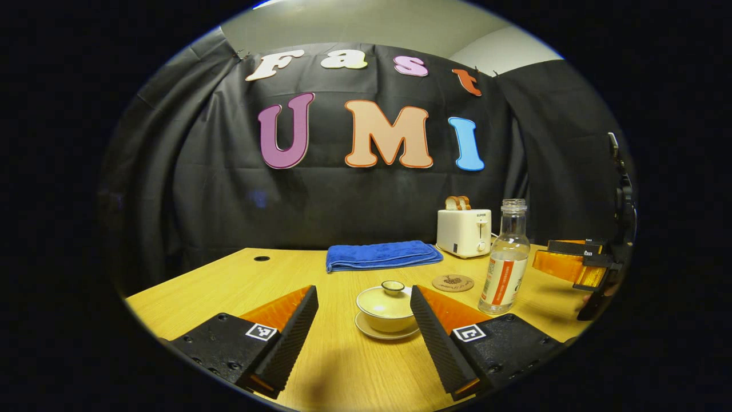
> Which is the closer of the two, the white toaster located at (x=464, y=232) or the cream ceramic lidded teacup located at (x=386, y=309)?
Measured from the camera, the closer of the white toaster located at (x=464, y=232) and the cream ceramic lidded teacup located at (x=386, y=309) is the cream ceramic lidded teacup.
> What's the z-distance of the round brown cork coaster located at (x=452, y=282) from the camera?
Looking through the camera, the round brown cork coaster located at (x=452, y=282) is about 12.5 inches away.
> If I'm looking through this camera, how far away is the matching saucer located at (x=372, y=331)?
The camera sees the matching saucer located at (x=372, y=331) at a depth of 6.8 inches.
> How far from the camera would you say the folded blue towel located at (x=382, y=254) is?
Relative to the camera, the folded blue towel located at (x=382, y=254) sits at a depth of 20.5 inches.
